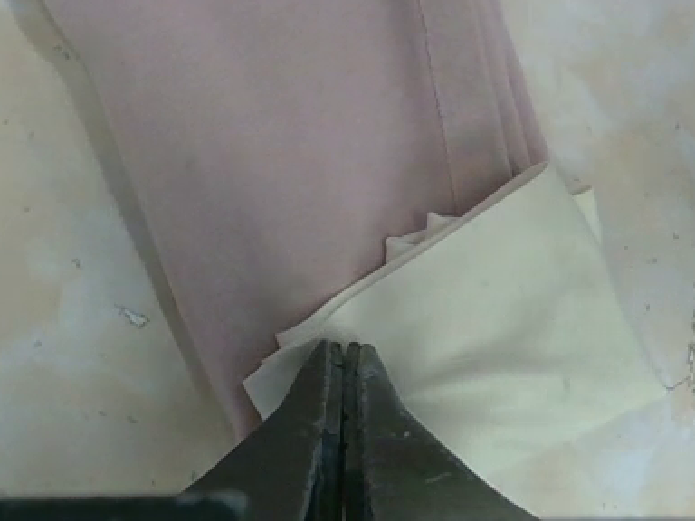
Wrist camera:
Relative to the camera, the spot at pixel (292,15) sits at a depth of 15.8 centimeters.
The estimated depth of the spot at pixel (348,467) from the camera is 9.5 centimeters.
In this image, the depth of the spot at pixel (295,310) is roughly 15.4 centimeters.
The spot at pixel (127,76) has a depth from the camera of 14.7 centimeters.
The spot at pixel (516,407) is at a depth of 15.5 centimeters.
